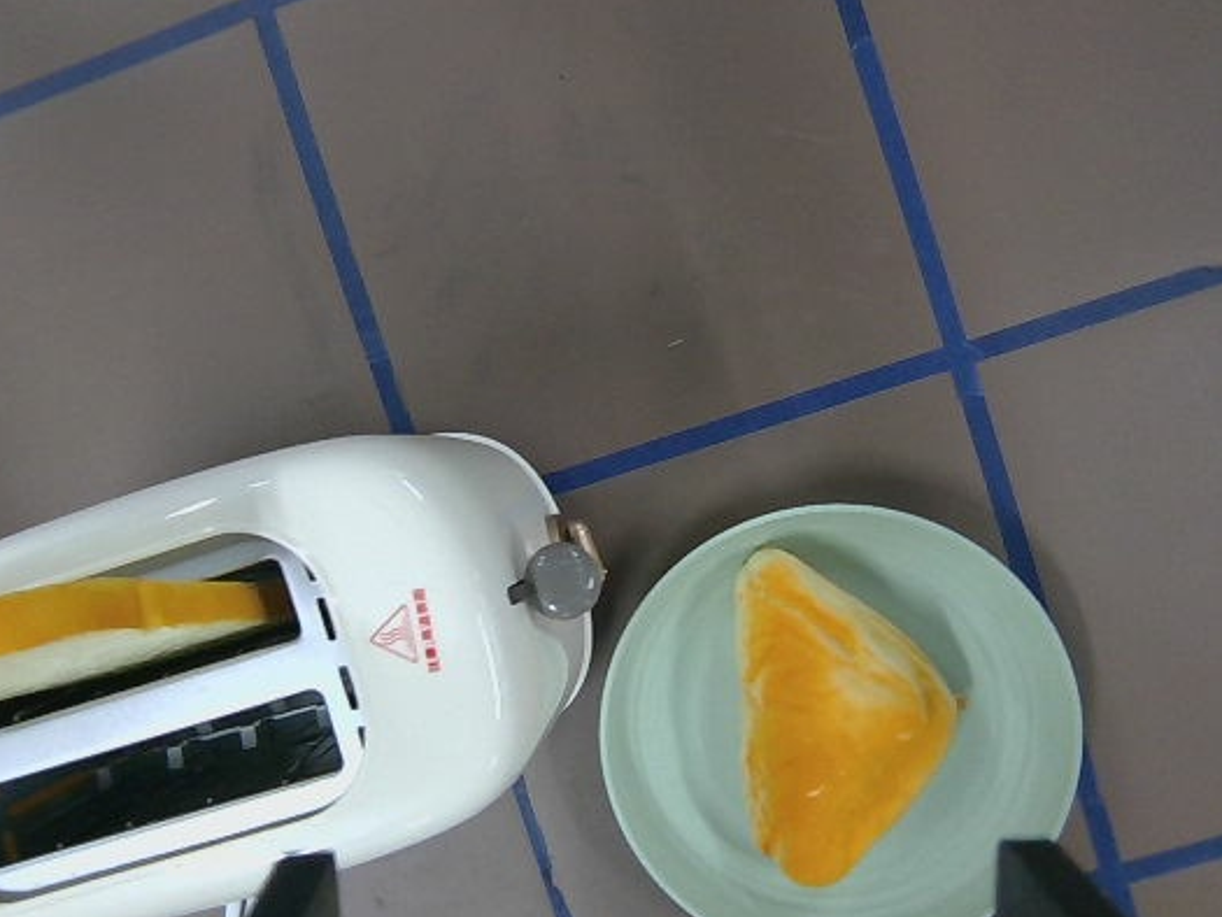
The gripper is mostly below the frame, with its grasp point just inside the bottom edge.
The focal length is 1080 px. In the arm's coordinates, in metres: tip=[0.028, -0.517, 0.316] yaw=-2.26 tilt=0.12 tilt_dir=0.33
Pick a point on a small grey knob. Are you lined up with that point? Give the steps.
Small grey knob: pixel (562, 576)
Where the gripper would land: (681, 589)
Gap right in the image ≈ -0.035 m
Gap up in the image ≈ 0.023 m
Image right, in the arm's axes = (cos(yaw), sin(yaw)) = (cos(-2.26), sin(-2.26)) = (-0.636, -0.772)
Image up, in the arm's axes = (-sin(yaw), cos(yaw)) = (0.772, -0.636)
Move = gap right · image right + gap up · image up = -0.035 · (-0.636, -0.772) + 0.023 · (0.772, -0.636) = (0.040, 0.012) m
New position = tip + move = (0.028, -0.517) + (0.040, 0.012) = (0.068, -0.505) m
Length of the move = √(0.040² + 0.012²) = 0.042 m
Lined up (within 0.02 m)? 0.042 ≥ 0.02, so no
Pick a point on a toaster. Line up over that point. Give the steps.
Toaster: pixel (133, 797)
Where the gripper would land: (681, 589)
Gap right in the image ≈ -0.183 m
Gap up in the image ≈ -0.052 m
Image right, in the arm's axes = (cos(yaw), sin(yaw)) = (cos(-2.26), sin(-2.26)) = (-0.636, -0.772)
Image up, in the arm's axes = (-sin(yaw), cos(yaw)) = (0.772, -0.636)
Move = gap right · image right + gap up · image up = -0.183 · (-0.636, -0.772) + (-0.052) · (0.772, -0.636) = (0.076, 0.174) m
New position = tip + move = (0.028, -0.517) + (0.076, 0.174) = (0.104, -0.343) m
Length of the move = √(0.076² + 0.174²) = 0.190 m
Lined up before the move (within 0.02 m)? 0.190 ≥ 0.02, so no
